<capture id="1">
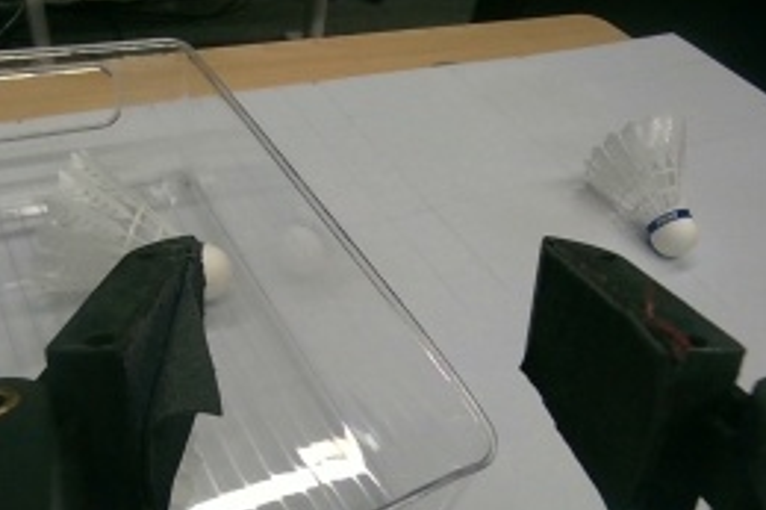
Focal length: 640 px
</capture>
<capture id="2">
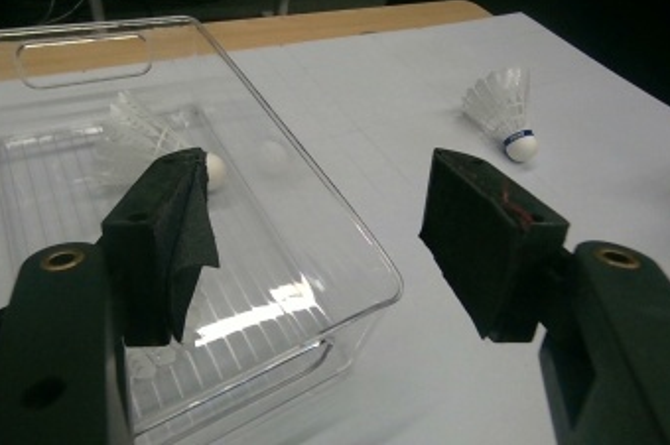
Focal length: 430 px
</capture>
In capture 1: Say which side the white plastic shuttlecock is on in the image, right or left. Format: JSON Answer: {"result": "right"}
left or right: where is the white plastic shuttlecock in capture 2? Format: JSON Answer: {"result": "right"}
